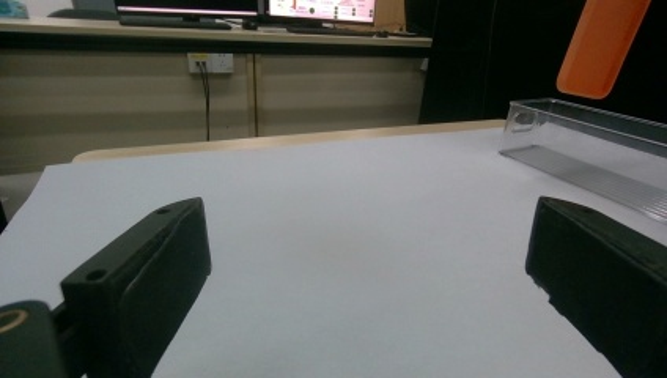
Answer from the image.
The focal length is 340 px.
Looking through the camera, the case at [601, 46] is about 38.3 cm away.
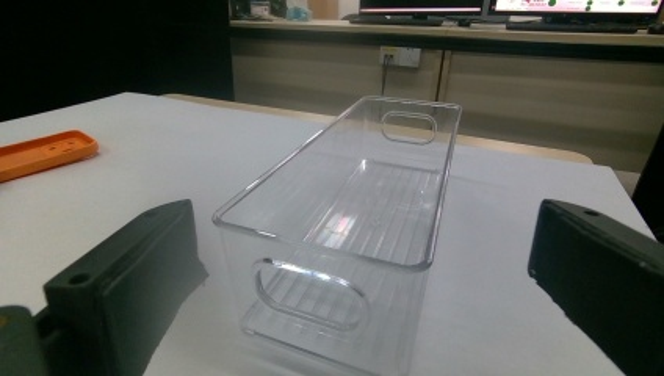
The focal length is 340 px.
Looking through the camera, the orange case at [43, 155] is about 39.0 cm away.
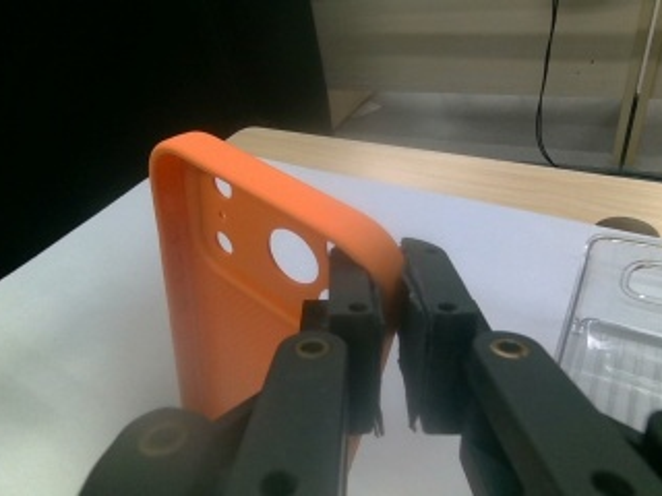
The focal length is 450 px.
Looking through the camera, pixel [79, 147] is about 100.4 cm away.
